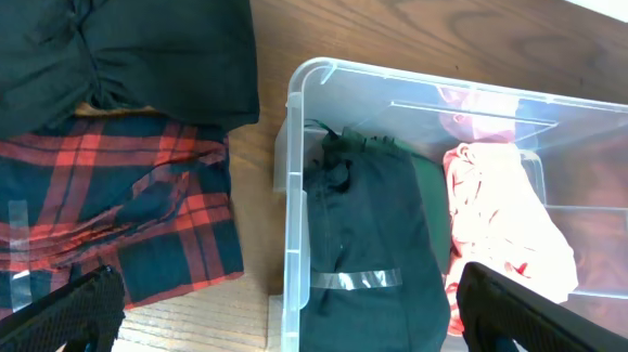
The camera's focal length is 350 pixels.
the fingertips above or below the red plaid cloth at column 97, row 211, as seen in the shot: Below
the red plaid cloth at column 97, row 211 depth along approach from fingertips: 16.8 centimeters
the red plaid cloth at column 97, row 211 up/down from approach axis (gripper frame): Down: 9.4 centimeters
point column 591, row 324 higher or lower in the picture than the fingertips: Lower
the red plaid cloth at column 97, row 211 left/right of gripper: Left
